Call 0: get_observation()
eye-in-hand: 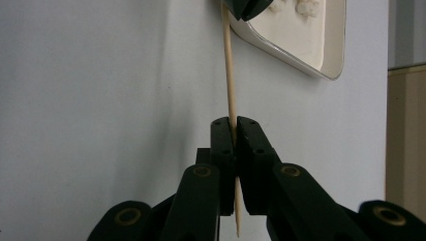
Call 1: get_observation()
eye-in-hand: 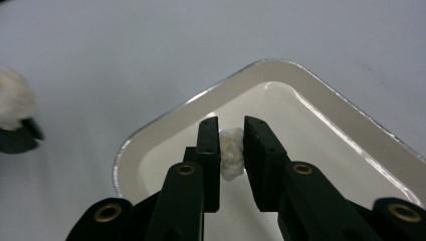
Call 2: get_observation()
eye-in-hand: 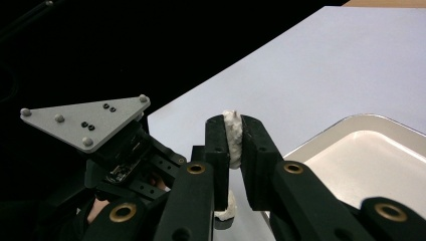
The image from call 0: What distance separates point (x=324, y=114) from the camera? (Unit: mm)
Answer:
Point (x=324, y=114) sits 227 mm from the camera.
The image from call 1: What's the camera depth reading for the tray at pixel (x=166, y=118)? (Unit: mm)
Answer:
From where the picture was taken, the tray at pixel (x=166, y=118) is about 152 mm away.
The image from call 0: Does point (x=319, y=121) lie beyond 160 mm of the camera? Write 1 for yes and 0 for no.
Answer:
1
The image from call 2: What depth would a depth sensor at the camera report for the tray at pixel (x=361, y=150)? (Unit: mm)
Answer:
The image puts the tray at pixel (x=361, y=150) at a depth of 217 mm.
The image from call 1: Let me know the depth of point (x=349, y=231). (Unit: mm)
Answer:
Relative to the camera, point (x=349, y=231) sits at a depth of 46 mm.
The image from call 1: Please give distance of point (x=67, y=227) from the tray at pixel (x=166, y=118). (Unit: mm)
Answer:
The direct distance between point (x=67, y=227) and the tray at pixel (x=166, y=118) works out to 94 mm.
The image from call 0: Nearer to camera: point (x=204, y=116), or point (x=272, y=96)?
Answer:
From the camera's viewpoint, the closer of point (x=204, y=116) and point (x=272, y=96) is point (x=204, y=116).
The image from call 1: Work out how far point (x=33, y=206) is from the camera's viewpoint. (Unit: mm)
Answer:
The scene depth at point (x=33, y=206) is 150 mm.
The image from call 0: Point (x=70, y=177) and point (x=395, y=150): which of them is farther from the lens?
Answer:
Comparing point (x=70, y=177) with point (x=395, y=150), the object at greater depth is point (x=395, y=150).
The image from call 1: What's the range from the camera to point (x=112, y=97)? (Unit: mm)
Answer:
The z-distance from the camera to point (x=112, y=97) is 192 mm.
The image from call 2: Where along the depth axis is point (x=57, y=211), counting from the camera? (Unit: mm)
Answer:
Judging by eye, point (x=57, y=211) is 428 mm from the camera.
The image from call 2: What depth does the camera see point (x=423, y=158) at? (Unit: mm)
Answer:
Point (x=423, y=158) appears at a camera distance of 186 mm.
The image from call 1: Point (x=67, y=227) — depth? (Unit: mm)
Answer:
Relative to the camera, point (x=67, y=227) sits at a depth of 139 mm.
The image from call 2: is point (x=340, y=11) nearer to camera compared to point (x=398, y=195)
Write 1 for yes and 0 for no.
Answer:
0
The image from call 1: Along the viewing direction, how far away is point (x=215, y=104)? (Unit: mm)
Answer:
Measured from the camera, point (x=215, y=104) is 165 mm away.
